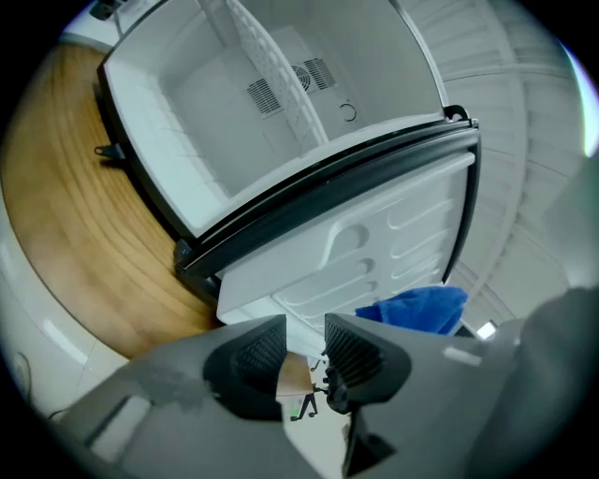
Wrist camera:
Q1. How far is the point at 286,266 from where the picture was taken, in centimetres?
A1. Close to 11.8 centimetres.

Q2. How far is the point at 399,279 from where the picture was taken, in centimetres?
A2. 23.9 centimetres or so.

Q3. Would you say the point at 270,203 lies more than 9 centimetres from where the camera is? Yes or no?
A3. yes

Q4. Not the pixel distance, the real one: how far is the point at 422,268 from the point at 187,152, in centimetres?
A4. They're about 50.5 centimetres apart.

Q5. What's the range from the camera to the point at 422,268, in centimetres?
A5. About 23.6 centimetres from the camera.

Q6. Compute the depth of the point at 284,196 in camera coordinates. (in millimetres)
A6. Looks like 121 millimetres.

